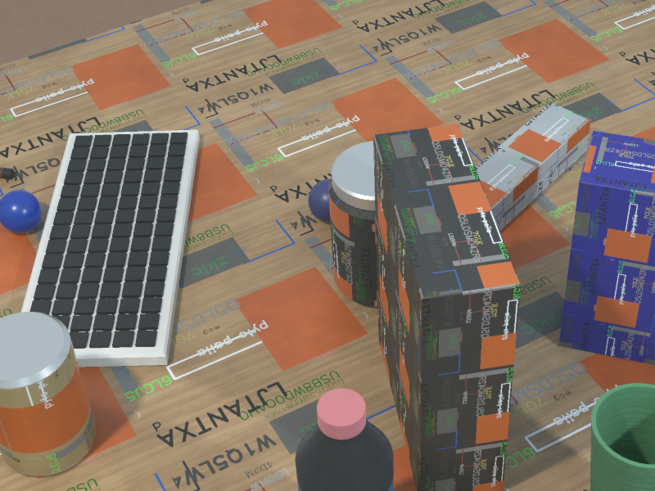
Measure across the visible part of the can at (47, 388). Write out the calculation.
Physical span ≈ 12.5 cm
Edges: (47, 314), (47, 475)
Span in the image = 475 − 314 = 161 px
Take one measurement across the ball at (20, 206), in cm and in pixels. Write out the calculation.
Physical span ≈ 3.9 cm
Edges: (20, 190), (20, 232)
Span in the image = 232 − 190 = 42 px
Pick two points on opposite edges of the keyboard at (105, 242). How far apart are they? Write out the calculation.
Physical span ≈ 13.4 cm
Edges: (42, 234), (183, 254)
Span in the image = √((183 − 42)² + (254 − 234)²) = 142 px
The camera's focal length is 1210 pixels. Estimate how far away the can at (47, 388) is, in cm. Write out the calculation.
Depth = focal length × physical span ÷ span in the image = 1210 × 12.5 ÷ 161 = 93.9 cm
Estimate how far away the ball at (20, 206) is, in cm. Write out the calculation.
Depth = focal length × physical span ÷ span in the image = 1210 × 3.9 ÷ 42 = 112.4 cm
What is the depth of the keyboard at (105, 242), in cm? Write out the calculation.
Depth = focal length × physical span ÷ span in the image = 1210 × 13.4 ÷ 142 = 114.2 cm
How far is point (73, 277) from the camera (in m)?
1.05
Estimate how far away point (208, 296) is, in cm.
105.0
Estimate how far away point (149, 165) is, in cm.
115.9
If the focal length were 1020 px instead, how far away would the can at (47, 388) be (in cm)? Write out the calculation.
Depth = focal length × physical span ÷ span in the image = 1020 × 12.5 ÷ 161 = 79.2 cm
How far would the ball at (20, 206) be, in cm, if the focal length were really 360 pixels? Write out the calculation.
Depth = focal length × physical span ÷ span in the image = 360 × 3.9 ÷ 42 = 33.4 cm
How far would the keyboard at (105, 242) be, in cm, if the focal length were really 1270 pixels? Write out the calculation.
Depth = focal length × physical span ÷ span in the image = 1270 × 13.4 ÷ 142 = 119.8 cm
